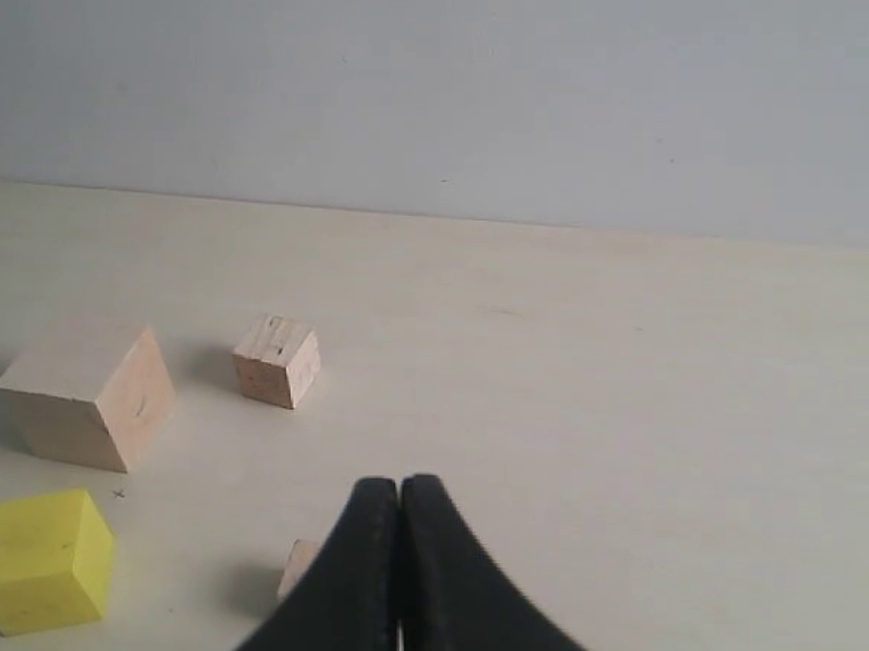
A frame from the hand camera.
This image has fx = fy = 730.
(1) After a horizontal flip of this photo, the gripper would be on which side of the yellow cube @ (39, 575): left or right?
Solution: Left
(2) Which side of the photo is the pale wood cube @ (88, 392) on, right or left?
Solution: Left
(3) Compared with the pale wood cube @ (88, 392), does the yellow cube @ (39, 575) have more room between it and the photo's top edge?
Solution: Yes
